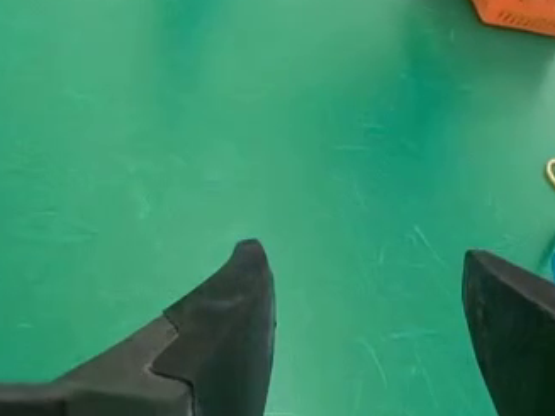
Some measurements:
Relative to my fingertips, how far to the side is the orange basket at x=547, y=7? Measure in centimetres.
17.2 to the right
How far should I advance the hand so its fingertips are level with the orange basket? Measure in centimetres.
37.6
